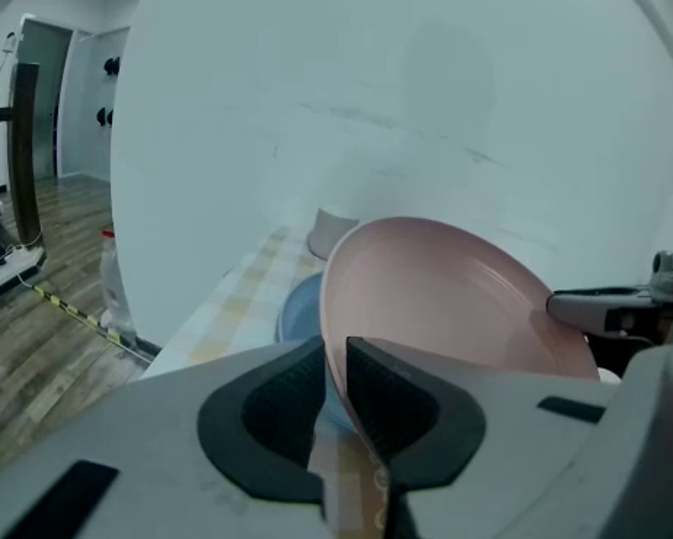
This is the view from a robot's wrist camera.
Between the surface at 375,327 and the surface at 442,242, which is further from where the shot was taken?
The surface at 442,242

Tell me how far it is between the surface at 217,233 and the surface at 375,327. Use cm.
Roughly 50.7 centimetres

Looking at this photo, is the surface at 351,280 farther from the camera than the surface at 217,233?
No

Tell me the distance between the camera and the surface at 300,60. Use cm.
Roughly 32.6 centimetres

i need the depth for the surface at 469,77
Use cm.
Roughly 32.4 centimetres

How far back from the lens is the surface at 327,130? Use cm.
Roughly 40.1 centimetres

Estimate the distance that separates the surface at 300,60 and the surface at 327,130. Use cm.
Roughly 16.5 centimetres

